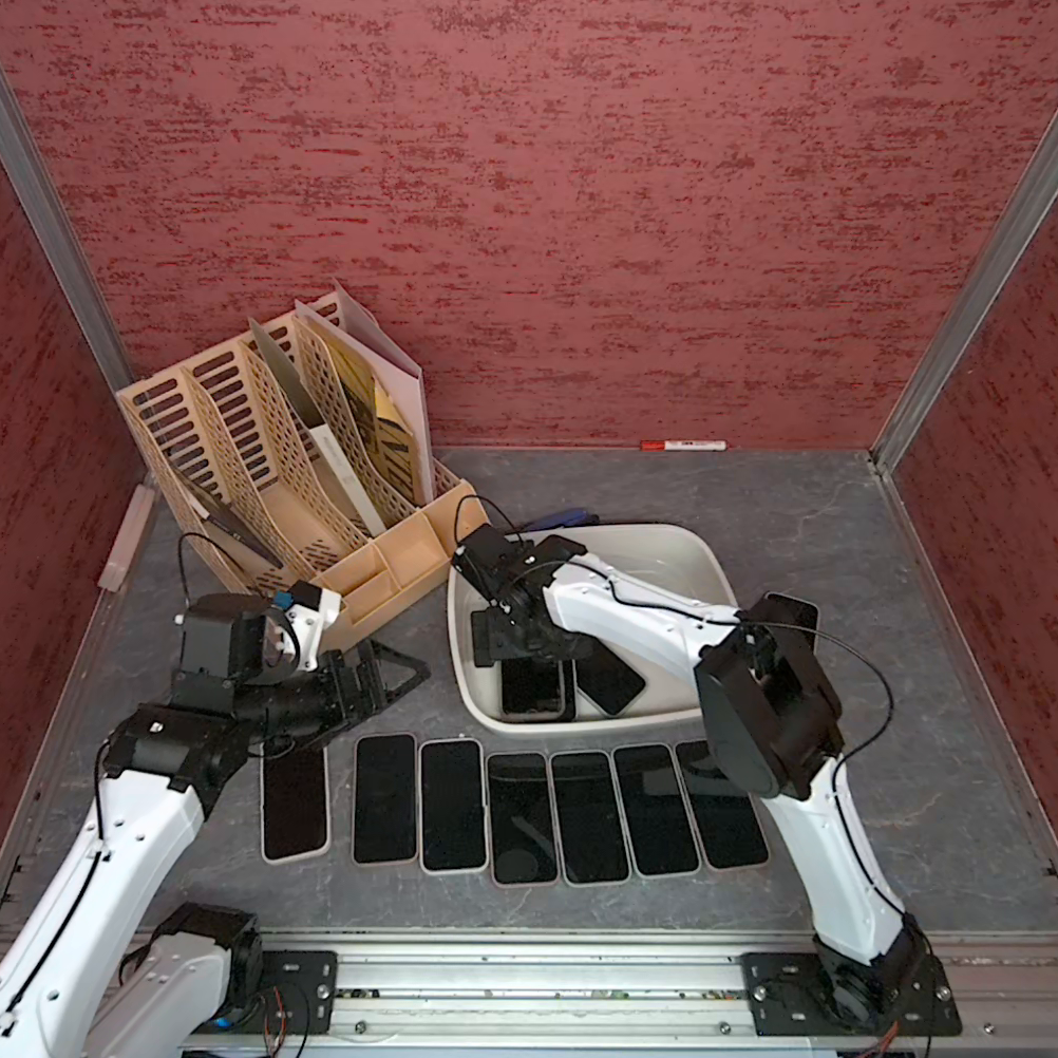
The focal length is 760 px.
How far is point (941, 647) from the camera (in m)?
1.02
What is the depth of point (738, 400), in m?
1.20
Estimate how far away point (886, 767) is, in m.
0.91
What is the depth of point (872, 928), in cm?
63.2
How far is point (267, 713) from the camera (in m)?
0.64
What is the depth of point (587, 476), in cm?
121.1
